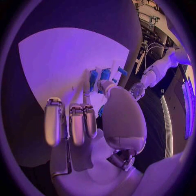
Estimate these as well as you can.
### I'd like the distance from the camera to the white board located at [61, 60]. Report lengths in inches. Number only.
2.8

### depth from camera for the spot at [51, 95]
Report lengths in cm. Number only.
8.4

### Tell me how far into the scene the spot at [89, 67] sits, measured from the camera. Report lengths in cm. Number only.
12.2

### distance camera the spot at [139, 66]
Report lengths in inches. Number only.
47.3

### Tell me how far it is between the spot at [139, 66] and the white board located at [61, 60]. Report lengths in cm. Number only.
182.4

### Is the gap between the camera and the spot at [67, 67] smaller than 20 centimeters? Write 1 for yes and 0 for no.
1

